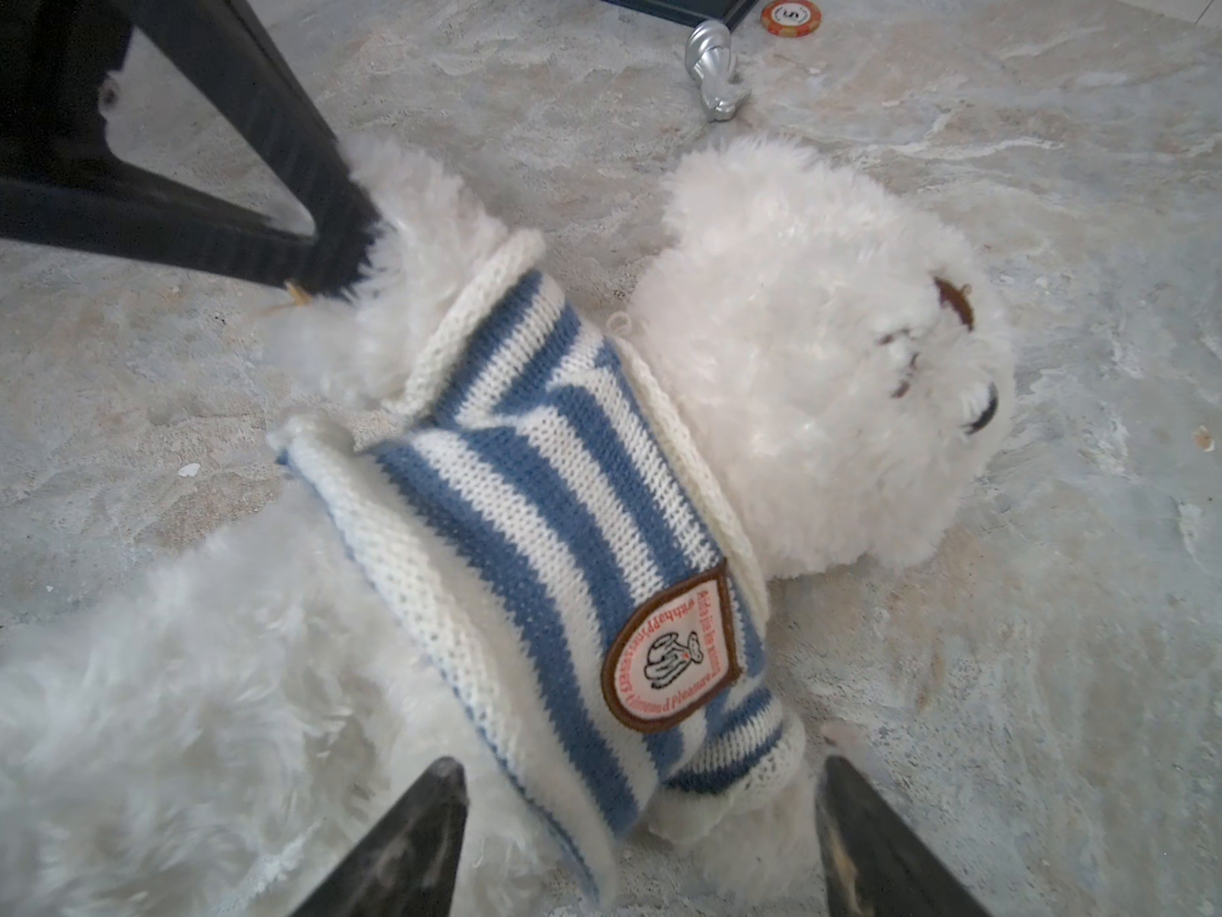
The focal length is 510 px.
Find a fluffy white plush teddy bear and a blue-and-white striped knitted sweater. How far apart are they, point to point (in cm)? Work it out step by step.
Fluffy white plush teddy bear: at (490, 594), depth ≈ 10.0 cm
Blue-and-white striped knitted sweater: at (531, 469), depth ≈ 10.8 cm
Offset in the image plane ≈ 2.4 cm
Depth offset = 10.8 − 10.0 = 0.8 cm
Total distance = √(offset in the image plane² + depth offset²) = √(2.4² + 0.8²) = 2.5 cm
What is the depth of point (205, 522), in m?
0.227
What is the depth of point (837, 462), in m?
0.132
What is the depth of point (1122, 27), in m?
0.332
